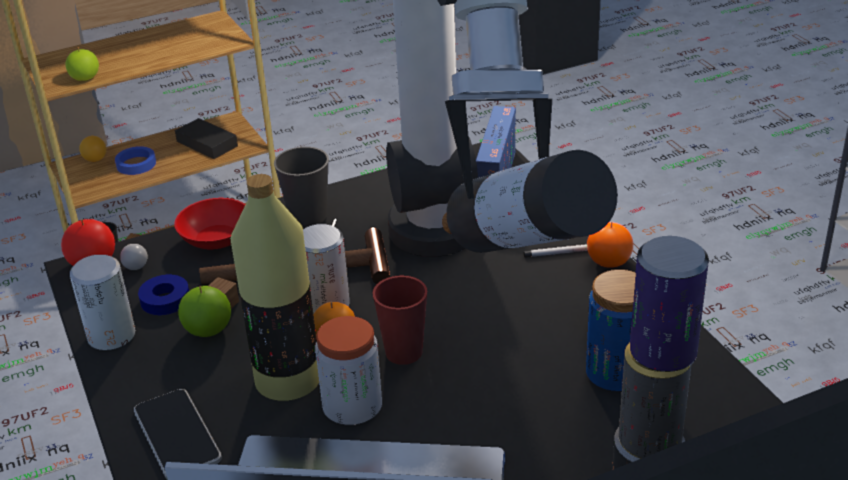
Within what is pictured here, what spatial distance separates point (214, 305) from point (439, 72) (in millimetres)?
446

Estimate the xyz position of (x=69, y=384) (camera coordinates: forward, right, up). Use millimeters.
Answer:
(2747, -837, -341)

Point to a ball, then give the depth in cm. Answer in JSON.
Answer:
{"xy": [133, 256], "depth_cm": 173.6}

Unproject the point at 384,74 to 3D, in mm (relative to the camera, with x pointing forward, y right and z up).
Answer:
(3972, -135, 565)

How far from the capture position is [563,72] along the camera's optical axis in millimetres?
3930

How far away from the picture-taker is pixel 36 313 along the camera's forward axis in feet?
9.76

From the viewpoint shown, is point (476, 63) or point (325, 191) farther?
point (325, 191)

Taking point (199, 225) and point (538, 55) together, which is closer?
point (199, 225)

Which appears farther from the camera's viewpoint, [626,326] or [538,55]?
[538,55]

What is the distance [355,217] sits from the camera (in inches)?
72.95

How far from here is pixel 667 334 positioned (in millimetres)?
1102

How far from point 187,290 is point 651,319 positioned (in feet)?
2.65

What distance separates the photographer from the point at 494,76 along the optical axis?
130.0 cm

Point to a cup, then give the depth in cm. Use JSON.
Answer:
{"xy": [401, 321], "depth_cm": 150.7}

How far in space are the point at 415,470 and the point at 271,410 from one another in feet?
0.73

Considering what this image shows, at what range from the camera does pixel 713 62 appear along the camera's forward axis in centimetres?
394.4

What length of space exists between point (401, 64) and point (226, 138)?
1441 millimetres

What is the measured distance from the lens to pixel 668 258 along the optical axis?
108.1 centimetres

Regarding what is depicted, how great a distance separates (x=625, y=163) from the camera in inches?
135.56
